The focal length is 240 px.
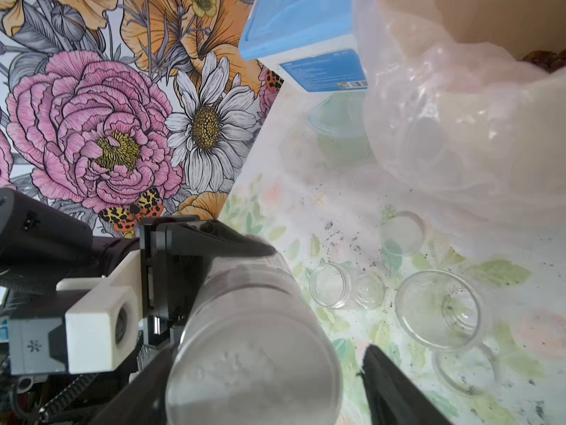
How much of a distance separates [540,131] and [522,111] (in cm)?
1.1

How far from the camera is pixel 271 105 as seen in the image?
2.302 ft

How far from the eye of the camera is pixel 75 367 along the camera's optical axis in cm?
9.9

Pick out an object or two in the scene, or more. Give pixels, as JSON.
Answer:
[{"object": "lid", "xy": [253, 386]}, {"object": "small clear jars", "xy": [329, 285]}]

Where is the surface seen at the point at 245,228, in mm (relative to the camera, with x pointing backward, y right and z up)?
(-625, -102, -40)

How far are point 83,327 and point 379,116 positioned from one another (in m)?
0.185

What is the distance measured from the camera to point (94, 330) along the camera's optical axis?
101 millimetres

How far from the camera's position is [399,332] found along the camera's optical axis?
336 millimetres

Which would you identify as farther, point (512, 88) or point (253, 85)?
point (253, 85)

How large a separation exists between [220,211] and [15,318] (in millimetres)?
663

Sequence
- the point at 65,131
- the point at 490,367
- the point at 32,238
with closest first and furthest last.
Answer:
1. the point at 32,238
2. the point at 490,367
3. the point at 65,131

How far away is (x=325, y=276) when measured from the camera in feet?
1.422

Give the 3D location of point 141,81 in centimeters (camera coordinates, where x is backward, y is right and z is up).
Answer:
(-50.9, -31.2, 26.6)

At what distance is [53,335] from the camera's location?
3.84 inches

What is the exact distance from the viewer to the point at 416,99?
0.124 metres

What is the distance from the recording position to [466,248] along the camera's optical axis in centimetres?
31.5

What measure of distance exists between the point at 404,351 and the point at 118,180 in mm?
659

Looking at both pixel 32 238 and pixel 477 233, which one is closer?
pixel 32 238
